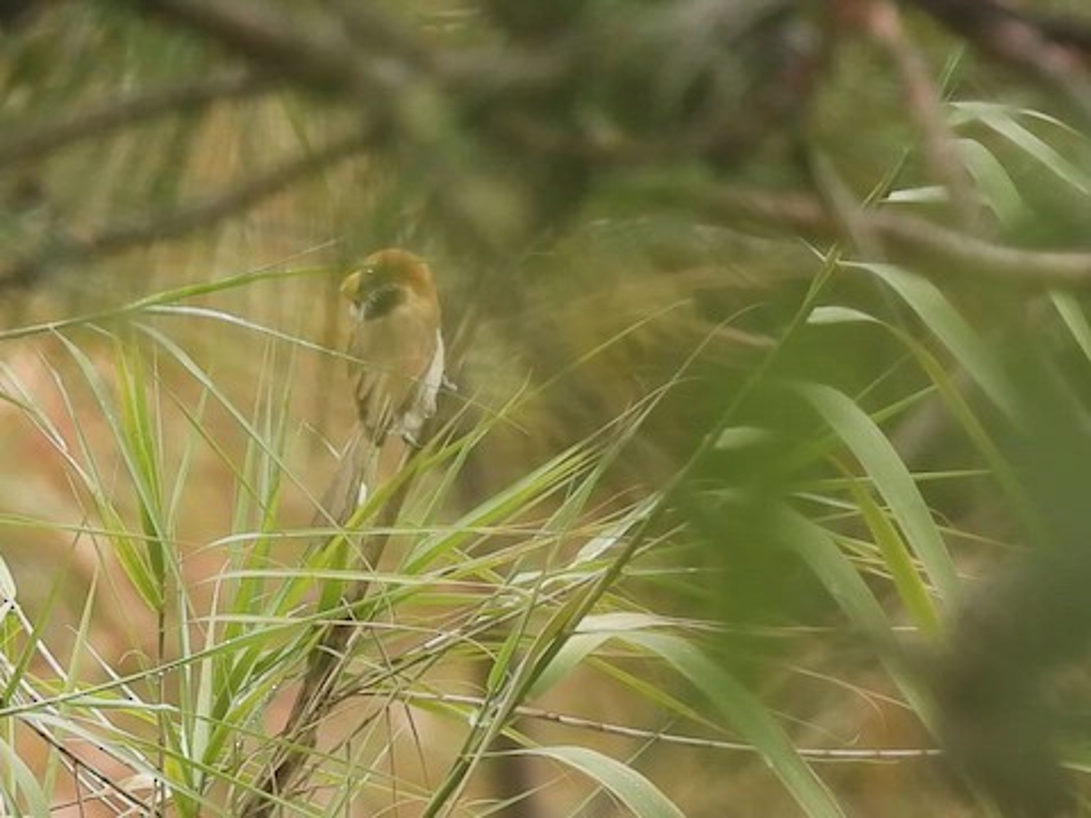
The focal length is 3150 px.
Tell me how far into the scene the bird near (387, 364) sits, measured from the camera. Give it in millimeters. 1114 millimeters
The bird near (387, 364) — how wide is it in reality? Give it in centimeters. 3.5 centimeters
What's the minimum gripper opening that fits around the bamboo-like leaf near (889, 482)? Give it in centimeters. 1.1 centimeters
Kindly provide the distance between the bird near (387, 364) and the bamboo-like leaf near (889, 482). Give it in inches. 7.9 inches
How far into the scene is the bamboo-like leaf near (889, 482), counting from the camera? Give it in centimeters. 99.7 centimeters
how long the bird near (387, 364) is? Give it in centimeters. 9.8 centimeters
